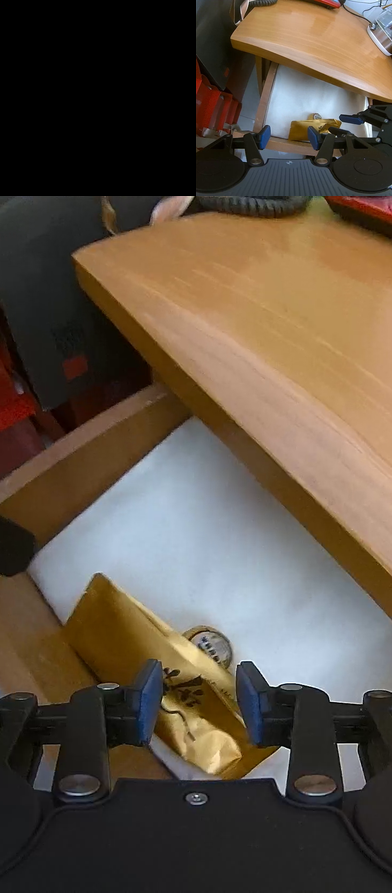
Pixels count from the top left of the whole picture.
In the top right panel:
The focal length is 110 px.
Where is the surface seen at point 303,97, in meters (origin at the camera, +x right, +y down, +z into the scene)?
(0.025, -0.001, 0.303)

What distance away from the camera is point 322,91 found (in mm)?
318

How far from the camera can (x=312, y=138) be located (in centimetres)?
11.1

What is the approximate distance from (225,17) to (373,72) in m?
0.326

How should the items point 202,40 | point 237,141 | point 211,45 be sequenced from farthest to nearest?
point 211,45
point 202,40
point 237,141

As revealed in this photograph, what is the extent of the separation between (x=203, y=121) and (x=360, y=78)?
1.258 ft

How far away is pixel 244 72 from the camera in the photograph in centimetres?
47.8

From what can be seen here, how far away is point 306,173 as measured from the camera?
1.92 inches

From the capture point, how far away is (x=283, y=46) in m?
0.163

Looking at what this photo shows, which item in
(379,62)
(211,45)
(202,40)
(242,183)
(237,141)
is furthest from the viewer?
(379,62)

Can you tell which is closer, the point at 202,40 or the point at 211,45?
the point at 202,40

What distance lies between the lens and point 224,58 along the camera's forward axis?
8.32 inches

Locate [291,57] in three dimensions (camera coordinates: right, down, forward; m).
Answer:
(-0.003, -0.062, 0.164)

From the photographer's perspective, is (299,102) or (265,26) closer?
(265,26)

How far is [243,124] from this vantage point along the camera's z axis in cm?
53.8

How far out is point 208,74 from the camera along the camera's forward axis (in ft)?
0.568

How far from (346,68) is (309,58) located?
2.92 inches

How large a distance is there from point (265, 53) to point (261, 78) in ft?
0.585

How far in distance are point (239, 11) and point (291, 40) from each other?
0.433ft

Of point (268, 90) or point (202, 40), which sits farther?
point (268, 90)

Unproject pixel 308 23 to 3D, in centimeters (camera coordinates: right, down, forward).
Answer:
(3.2, -15.7, 19.8)

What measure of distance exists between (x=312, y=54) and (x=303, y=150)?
0.164m

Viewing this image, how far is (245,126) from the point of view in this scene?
21.17 inches
